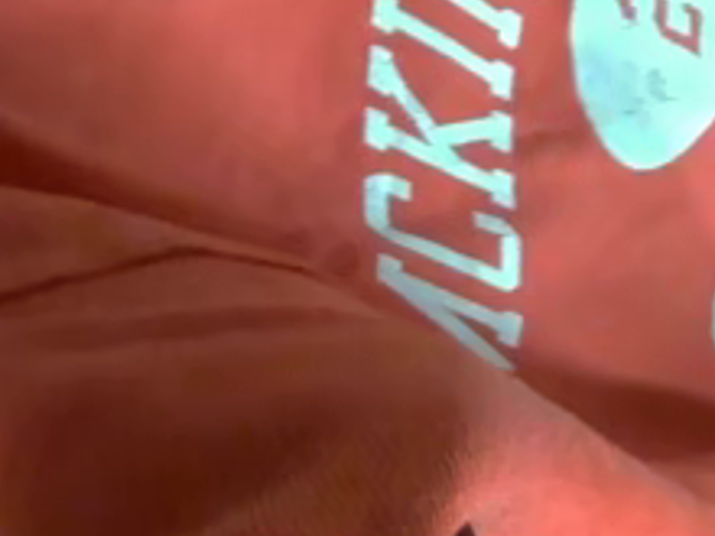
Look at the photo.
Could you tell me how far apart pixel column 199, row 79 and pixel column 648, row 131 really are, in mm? 117
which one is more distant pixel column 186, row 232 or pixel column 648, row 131 pixel column 648, row 131
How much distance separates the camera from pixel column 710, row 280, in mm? 275
